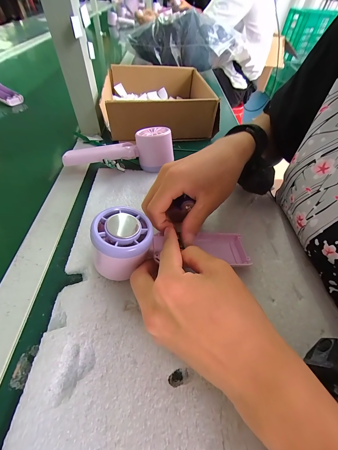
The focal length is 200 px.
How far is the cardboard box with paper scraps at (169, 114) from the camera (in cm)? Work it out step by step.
Edges: (99, 102), (219, 102)
True span ≈ 26.0 cm
Apparent span = 219 - 99 = 120 px
Depth = focal length * true span / apparent span = 200 * 26.0 / 120 = 43.3 cm
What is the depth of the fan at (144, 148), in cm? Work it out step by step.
Edges: (63, 154), (173, 153)
True span ≈ 17.2 cm
Apparent span = sqrt((173 - 63)^2 + (154 - 153)^2) = 110 px
Depth = focal length * true span / apparent span = 200 * 17.2 / 110 = 31.3 cm
